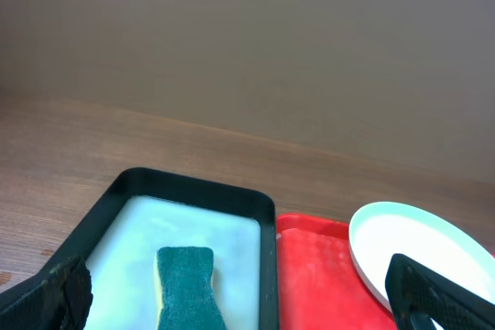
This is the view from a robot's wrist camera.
Relative move from jaws to the dark green sponge? Answer: 37 mm to the left; 131 mm down; 86 mm forward
Report the distance the red tray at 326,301 lies ahead of the fingertips along the gripper's heading. Answer: 138 mm
Sideways adjustment for the white plate at 394,228? Answer: 208 mm to the right
Which way and how far, horizontally and vertically, to line the fingers up with the red tray? Answer: 89 mm to the right; 182 mm down
